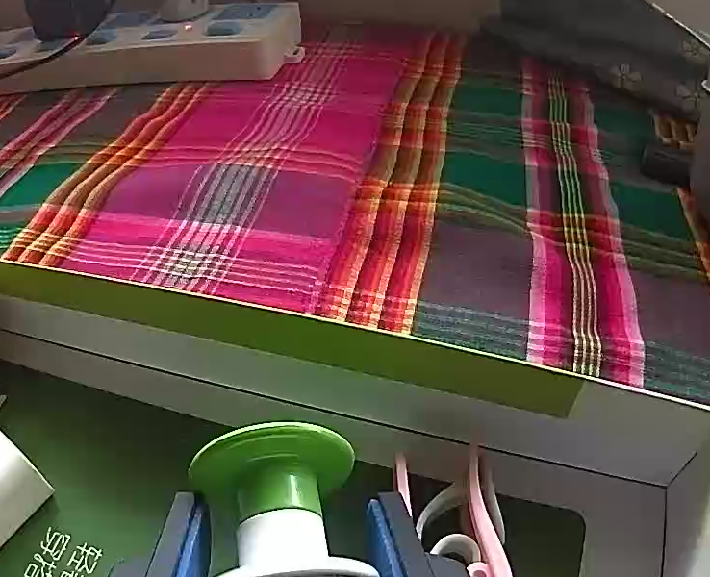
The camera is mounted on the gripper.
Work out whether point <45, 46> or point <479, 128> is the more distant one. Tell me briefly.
Of point <45, 46> and point <479, 128>, the camera is farther from point <45, 46>.
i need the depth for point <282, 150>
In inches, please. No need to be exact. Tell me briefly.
The depth of point <282, 150> is 10 in.
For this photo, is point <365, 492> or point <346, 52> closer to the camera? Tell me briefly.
Looking at point <365, 492> and point <346, 52>, the camera sits closer to point <365, 492>.
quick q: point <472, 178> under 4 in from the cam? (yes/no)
No.
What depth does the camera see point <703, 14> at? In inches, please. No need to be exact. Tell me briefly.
The distance between the lens and point <703, 14> is 12 in.
